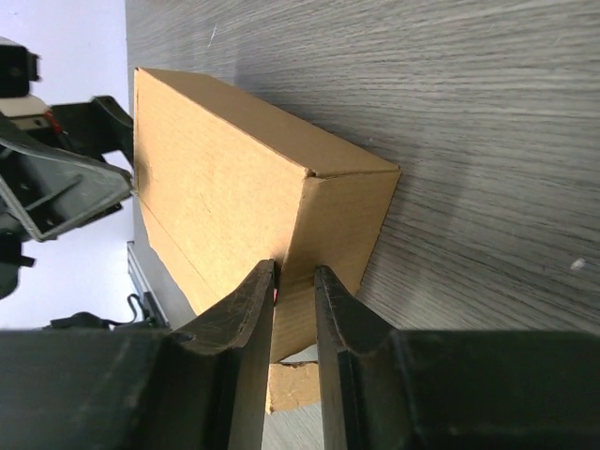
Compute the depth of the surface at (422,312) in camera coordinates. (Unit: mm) 149 millimeters.
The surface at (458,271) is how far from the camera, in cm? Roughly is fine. 13 centimeters.
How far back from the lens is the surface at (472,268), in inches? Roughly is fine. 5 inches.
